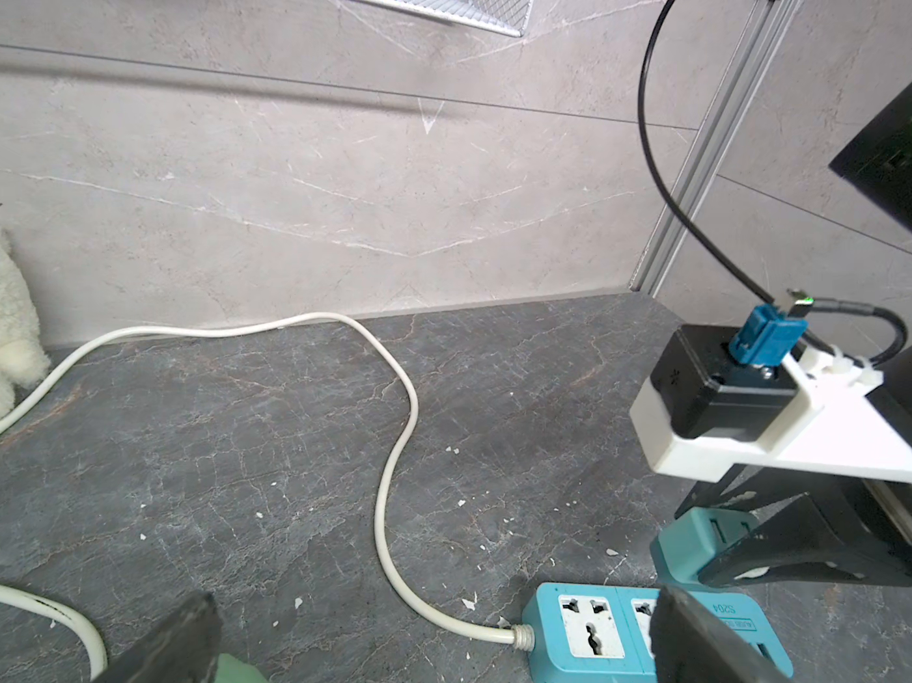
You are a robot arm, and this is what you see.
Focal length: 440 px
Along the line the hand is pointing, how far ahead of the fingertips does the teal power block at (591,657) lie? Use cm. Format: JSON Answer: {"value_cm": 9.6}
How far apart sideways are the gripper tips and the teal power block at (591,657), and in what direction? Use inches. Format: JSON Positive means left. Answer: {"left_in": -3.6}
